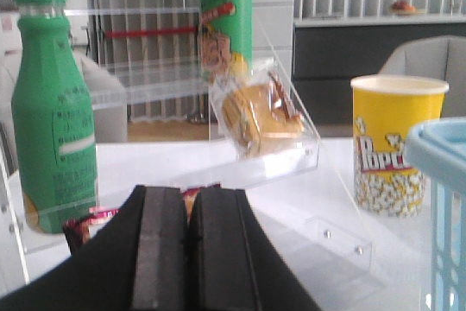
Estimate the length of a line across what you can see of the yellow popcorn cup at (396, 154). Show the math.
Real span ≈ 20.5 cm
Endpoints: (394, 216), (399, 75)
Apparent span = √((399 - 394)² + (216 - 75)²) = 141 px
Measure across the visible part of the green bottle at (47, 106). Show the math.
Real span ≈ 6.2 cm
Endpoints: (12, 111), (90, 102)
Apparent span = √((90 - 12)² + (111 - 102)²) = 79 px
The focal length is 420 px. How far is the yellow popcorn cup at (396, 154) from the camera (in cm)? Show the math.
Depth = focal length × real span / apparent span = 420 × 20.5 / 141 = 61.1 cm
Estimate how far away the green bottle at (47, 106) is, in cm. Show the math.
Depth = focal length × real span / apparent span = 420 × 6.2 / 79 = 33.0 cm
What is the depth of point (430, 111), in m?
0.54
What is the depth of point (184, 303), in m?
0.07
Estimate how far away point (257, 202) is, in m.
0.65
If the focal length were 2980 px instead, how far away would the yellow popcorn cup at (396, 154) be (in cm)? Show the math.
Depth = focal length × real span / apparent span = 2980 × 20.5 / 141 = 433.3 cm
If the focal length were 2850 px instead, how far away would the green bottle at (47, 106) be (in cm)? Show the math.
Depth = focal length × real span / apparent span = 2850 × 6.2 / 79 = 223.7 cm
